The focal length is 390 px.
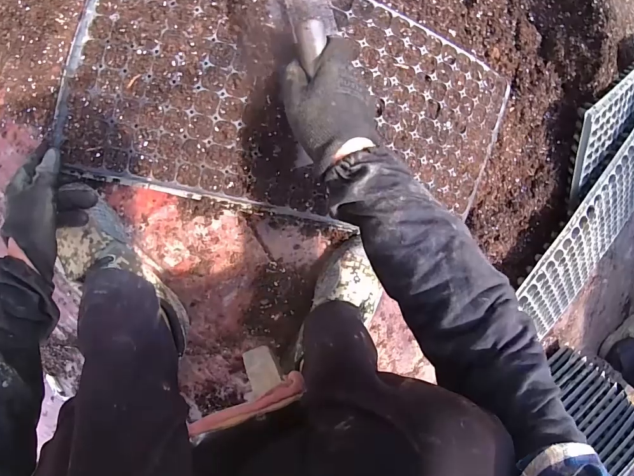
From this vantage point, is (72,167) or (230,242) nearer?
(72,167)

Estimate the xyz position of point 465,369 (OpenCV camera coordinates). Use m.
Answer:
(0.117, 0.101, 0.278)

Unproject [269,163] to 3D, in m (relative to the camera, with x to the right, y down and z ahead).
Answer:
(-0.050, -0.079, 0.406)

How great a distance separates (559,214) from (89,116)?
0.778 metres

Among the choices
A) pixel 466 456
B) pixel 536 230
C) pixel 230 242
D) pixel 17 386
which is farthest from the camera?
pixel 536 230

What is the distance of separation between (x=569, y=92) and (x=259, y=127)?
506mm

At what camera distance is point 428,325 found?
30.6cm

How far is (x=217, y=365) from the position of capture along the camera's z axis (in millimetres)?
530

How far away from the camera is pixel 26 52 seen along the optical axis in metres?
0.295

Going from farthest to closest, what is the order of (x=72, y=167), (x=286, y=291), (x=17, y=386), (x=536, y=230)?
(x=536, y=230) → (x=286, y=291) → (x=72, y=167) → (x=17, y=386)

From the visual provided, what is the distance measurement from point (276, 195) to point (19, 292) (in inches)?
11.02

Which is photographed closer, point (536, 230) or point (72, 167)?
point (72, 167)

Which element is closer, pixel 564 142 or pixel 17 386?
pixel 17 386

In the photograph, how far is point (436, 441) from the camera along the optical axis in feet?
0.602

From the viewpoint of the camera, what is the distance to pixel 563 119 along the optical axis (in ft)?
1.789

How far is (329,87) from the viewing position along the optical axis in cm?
30.9

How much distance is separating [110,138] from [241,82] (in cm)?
14.2

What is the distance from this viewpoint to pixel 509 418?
0.214 m

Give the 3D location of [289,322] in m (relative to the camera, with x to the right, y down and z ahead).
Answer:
(-0.038, 0.117, 0.535)

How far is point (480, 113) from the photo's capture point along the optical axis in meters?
0.474

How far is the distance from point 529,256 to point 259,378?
1.740 feet

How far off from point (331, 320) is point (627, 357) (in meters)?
1.196

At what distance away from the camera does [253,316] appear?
519 millimetres
